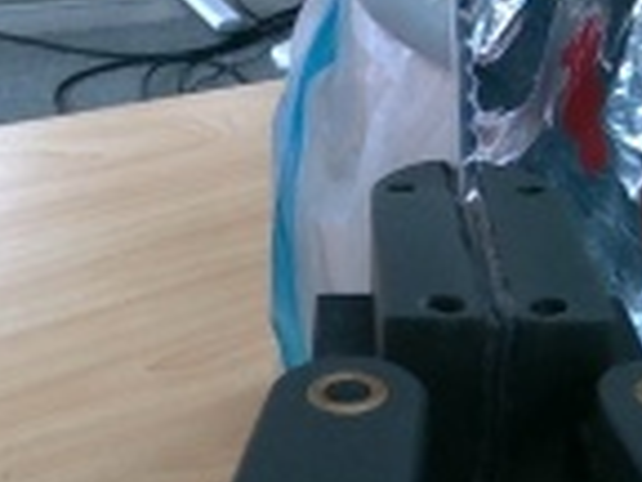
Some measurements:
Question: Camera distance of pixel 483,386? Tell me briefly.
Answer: Pixel 483,386 lies at roughly 87 millimeters from the camera.

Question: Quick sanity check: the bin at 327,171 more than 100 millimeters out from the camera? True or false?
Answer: True.

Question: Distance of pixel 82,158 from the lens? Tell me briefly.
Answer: The depth of pixel 82,158 is 587 millimeters.

